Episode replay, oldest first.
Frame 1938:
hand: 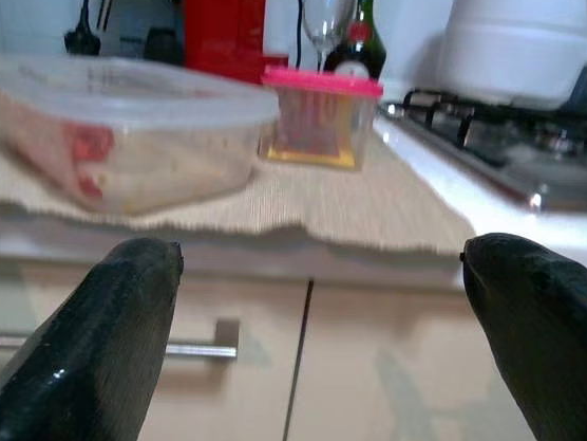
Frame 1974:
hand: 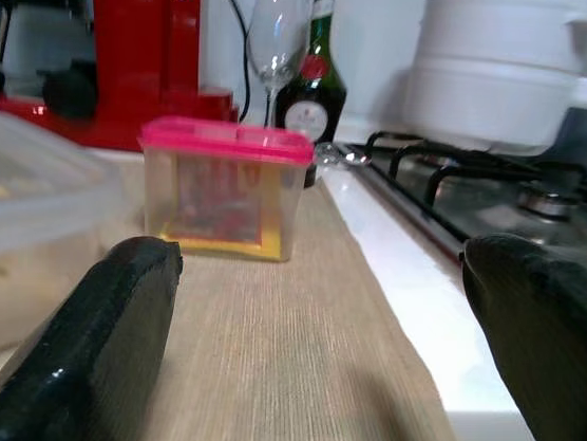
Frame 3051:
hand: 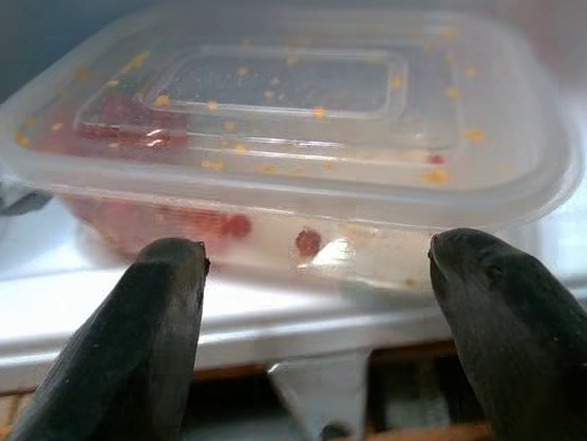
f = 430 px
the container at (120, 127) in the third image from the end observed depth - 8 inches
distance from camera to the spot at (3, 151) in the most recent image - 6 inches
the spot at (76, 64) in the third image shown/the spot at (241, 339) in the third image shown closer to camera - The spot at (241, 339) in the third image shown
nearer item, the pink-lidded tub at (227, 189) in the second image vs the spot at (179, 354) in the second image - The spot at (179, 354) in the second image
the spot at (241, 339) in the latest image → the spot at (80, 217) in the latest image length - 3 inches
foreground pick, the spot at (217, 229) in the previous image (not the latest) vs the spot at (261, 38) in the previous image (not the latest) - The spot at (217, 229) in the previous image (not the latest)
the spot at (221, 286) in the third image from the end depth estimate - 10 inches
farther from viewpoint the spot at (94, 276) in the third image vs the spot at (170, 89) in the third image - The spot at (170, 89) in the third image
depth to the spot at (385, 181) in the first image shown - 12 inches
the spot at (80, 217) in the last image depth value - 7 inches
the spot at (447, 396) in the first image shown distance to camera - 13 inches
